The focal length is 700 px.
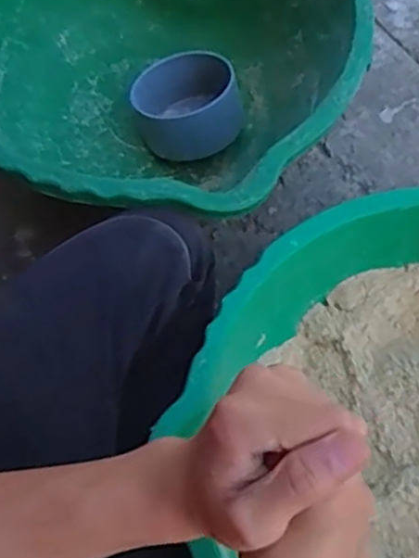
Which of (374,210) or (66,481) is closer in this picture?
(66,481)

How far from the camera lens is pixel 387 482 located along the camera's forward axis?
24.93 inches

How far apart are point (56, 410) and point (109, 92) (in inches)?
18.79

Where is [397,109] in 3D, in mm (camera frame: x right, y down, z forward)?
(240, -217, 895)

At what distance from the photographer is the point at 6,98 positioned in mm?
822

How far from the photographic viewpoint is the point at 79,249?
56.3 cm

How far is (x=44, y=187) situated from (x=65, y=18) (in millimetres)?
379

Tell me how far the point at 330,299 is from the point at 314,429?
389mm

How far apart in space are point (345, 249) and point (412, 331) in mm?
127

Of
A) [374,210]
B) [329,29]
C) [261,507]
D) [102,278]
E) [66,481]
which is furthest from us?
[329,29]

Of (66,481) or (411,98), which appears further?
(411,98)

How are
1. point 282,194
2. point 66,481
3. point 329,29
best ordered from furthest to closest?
1. point 282,194
2. point 329,29
3. point 66,481

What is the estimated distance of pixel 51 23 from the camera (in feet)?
2.85

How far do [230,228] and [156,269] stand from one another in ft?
0.89

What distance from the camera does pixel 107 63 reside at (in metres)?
0.90

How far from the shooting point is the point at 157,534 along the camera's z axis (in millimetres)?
370

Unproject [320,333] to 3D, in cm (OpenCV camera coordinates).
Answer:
(10.7, 5.2, 68.7)

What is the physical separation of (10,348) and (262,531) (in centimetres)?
28.7

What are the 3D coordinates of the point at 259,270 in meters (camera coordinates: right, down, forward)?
(0.041, -0.008, 0.584)

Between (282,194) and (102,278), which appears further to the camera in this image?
(282,194)

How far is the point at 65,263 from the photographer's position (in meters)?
0.55

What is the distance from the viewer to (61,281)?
21.39 inches

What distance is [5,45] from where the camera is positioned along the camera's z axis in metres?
0.84
